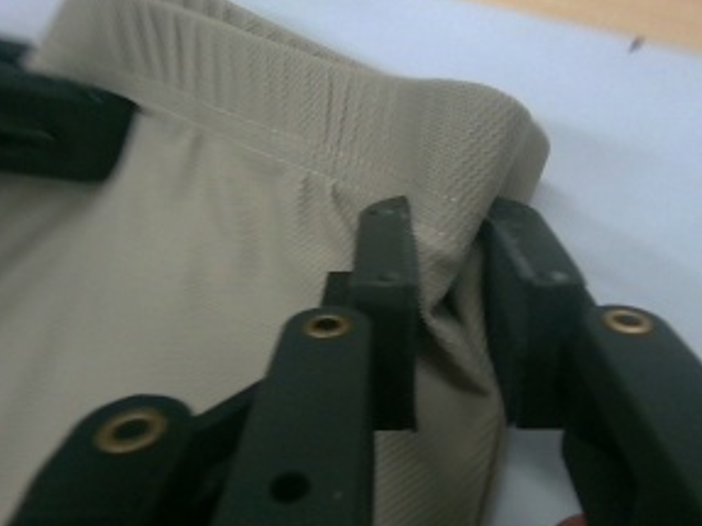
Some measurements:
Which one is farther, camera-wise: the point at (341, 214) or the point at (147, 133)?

point at (147, 133)

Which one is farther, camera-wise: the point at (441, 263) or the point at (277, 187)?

point at (277, 187)

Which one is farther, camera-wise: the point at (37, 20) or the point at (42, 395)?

point at (37, 20)

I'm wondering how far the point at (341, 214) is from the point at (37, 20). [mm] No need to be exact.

174

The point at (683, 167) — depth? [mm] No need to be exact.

107

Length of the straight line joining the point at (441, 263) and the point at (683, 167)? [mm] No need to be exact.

62

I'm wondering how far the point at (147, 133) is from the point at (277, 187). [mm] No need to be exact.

41

